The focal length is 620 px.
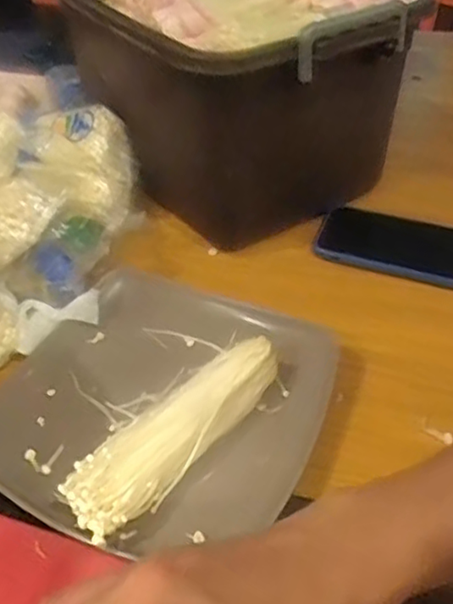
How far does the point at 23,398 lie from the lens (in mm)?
425

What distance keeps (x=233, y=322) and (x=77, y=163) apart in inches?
8.56

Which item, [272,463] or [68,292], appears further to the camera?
[68,292]

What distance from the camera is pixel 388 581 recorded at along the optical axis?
0.871 feet

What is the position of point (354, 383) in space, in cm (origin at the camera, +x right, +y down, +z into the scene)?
(8.8, 5.6, 43.9)

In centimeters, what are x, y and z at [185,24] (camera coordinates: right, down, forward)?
(-3.4, -22.8, 49.9)

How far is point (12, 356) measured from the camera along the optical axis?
45.0 centimetres

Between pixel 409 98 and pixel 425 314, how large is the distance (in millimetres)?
356

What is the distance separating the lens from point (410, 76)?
0.77 meters

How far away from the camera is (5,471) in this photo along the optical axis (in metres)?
0.38

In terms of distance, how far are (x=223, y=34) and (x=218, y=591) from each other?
409 mm

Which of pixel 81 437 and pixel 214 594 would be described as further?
pixel 81 437

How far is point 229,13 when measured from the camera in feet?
1.70

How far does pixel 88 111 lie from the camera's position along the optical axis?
0.56 meters

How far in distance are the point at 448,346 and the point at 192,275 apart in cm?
21.0

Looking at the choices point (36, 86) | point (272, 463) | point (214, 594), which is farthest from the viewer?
point (36, 86)

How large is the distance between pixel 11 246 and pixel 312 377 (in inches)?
9.14

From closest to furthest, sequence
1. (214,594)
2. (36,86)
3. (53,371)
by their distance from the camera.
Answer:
(214,594) < (53,371) < (36,86)

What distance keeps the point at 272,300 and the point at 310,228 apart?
85mm

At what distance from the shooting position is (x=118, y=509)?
342 millimetres

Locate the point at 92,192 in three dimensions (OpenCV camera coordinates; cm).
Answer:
(-11.4, -9.3, 52.2)

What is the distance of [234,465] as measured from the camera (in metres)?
0.39

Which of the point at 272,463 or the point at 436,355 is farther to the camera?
the point at 436,355
